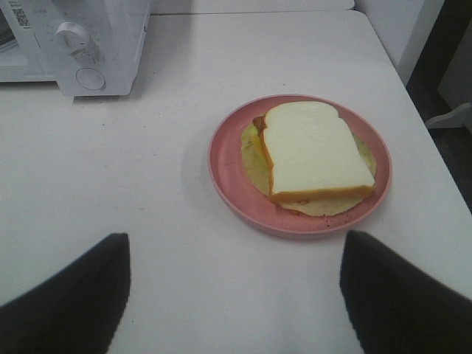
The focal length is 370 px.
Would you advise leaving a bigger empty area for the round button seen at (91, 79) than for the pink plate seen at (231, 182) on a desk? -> no
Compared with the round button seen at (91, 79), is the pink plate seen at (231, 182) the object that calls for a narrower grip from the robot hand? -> no
